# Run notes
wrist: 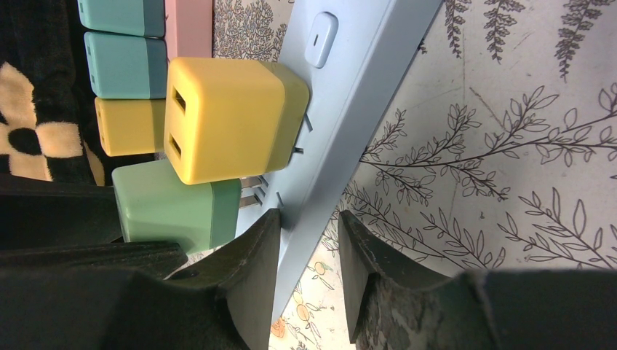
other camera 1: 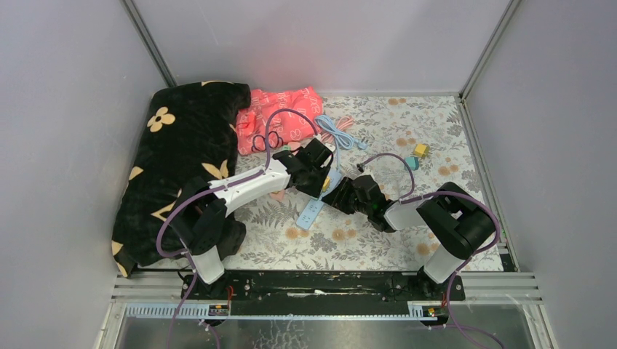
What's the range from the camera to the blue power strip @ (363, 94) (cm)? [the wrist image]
~10.9 cm.
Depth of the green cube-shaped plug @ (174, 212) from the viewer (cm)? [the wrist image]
~12.1 cm.
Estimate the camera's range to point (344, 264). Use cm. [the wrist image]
~12.0 cm.
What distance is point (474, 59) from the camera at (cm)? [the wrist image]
~10.1 cm.
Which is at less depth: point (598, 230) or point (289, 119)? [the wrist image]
Point (598, 230).
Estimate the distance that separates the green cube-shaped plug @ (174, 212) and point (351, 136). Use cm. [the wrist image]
~7.4 cm.
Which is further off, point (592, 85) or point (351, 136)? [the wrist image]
Point (351, 136).
